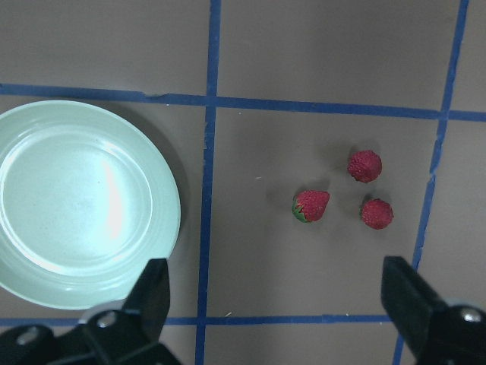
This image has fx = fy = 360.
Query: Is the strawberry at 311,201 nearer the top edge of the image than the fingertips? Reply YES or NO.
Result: YES
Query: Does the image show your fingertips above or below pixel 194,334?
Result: above
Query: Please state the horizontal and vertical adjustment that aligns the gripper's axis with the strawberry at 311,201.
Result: 4.6 cm right, 2.1 cm down
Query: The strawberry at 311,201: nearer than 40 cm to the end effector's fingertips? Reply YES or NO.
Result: YES
